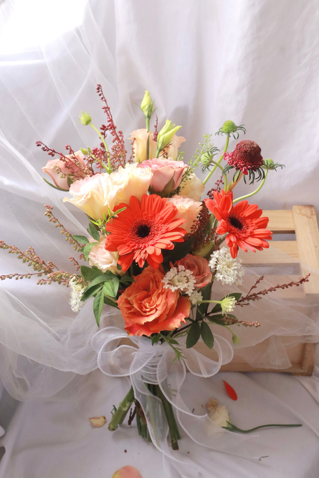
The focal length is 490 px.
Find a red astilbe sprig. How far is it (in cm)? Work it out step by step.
Location: (116, 136)
Endpoints: (98, 84), (123, 167)
Size in pixels = √((123 − 98)² + (167 − 84)²) = 87 px
Actual size ≈ 10.5 cm
Distance from the camera = focal length × actual size ÷ size in pixels = 490 × 10.5 ÷ 87 = 59.1 cm
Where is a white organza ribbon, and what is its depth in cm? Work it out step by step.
Location: (168, 383)
Endpoints: (104, 328), (248, 454)
Size in pixels = √((248 − 104)² + (454 − 328)²) = 191 px
Actual size ≈ 27.4 cm
Distance from the camera = focal length × actual size ÷ size in pixels = 490 × 27.4 ÷ 191 = 70.3 cm
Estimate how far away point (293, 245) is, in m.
0.831
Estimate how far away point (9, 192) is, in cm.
66.4
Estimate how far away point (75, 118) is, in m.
0.764
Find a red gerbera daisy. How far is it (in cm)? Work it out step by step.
Location: (144, 231)
Endpoints: (112, 250), (175, 207)
Size in pixels = √((175 − 112)² + (250 − 207)²) = 76 px
Actual size ≈ 8.1 cm
Distance from the camera = focal length × actual size ÷ size in pixels = 490 × 8.1 ÷ 76 = 52.2 cm
